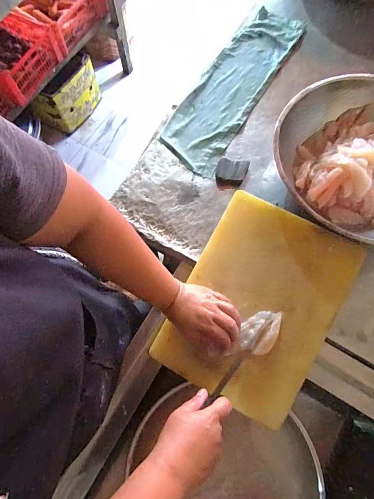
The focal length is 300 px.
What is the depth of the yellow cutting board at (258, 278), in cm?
55.0
